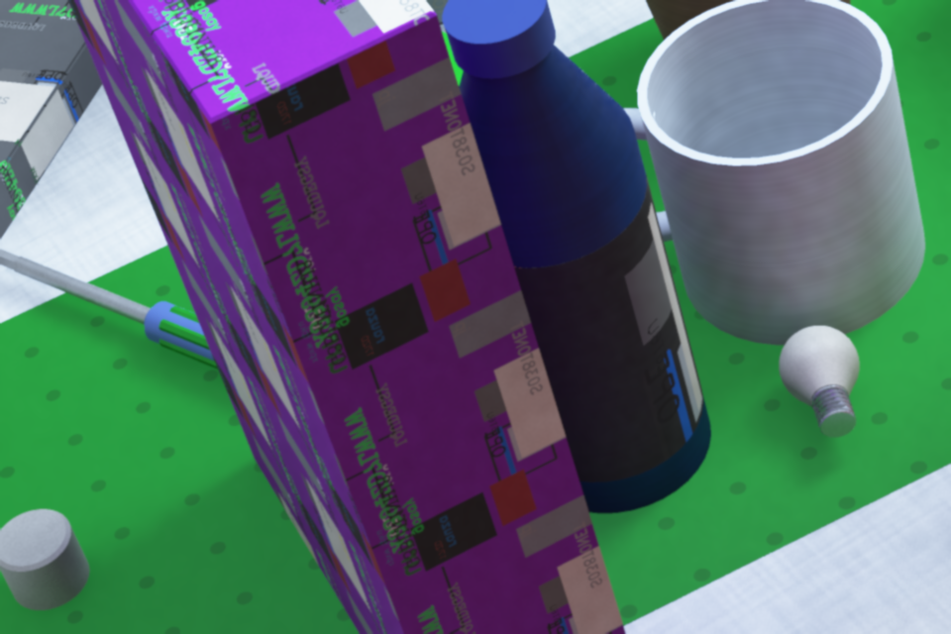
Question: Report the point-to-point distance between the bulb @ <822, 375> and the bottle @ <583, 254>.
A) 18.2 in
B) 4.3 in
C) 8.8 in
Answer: B) 4.3 in

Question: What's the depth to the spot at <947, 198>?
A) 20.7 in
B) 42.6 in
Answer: B) 42.6 in

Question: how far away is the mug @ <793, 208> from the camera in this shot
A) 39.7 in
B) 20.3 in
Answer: A) 39.7 in

